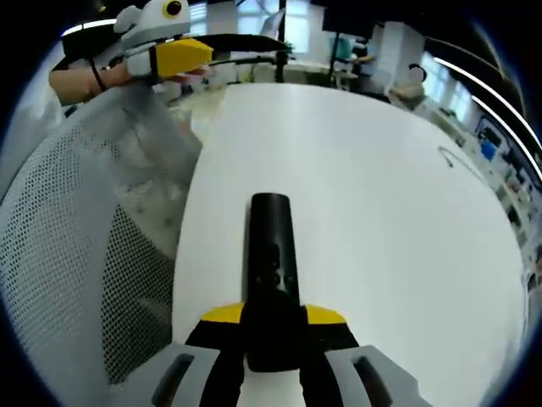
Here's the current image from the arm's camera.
Prompt: Estimate depth: the surface at (218, 92). Give it in centimeters.
Response: Around 272.2cm.

Prompt: I'd like the distance from the camera to the surface at (421, 200). Give it in centimeters.
Response: That's 20.2cm.

Prompt: how far away is the surface at (418, 225) from the camera in this shot
Give it in centimeters.
Response: Roughly 17.4cm.

Prompt: From the camera, how far is the surface at (373, 137) in centimeters?
Response: The camera is 30.2cm from the surface at (373, 137).

